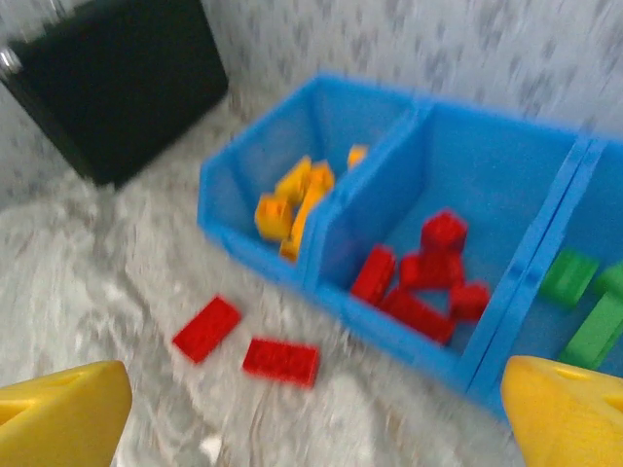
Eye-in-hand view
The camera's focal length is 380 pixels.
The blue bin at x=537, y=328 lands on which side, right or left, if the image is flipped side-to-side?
Left
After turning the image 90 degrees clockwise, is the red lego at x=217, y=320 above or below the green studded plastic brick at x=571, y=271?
Above
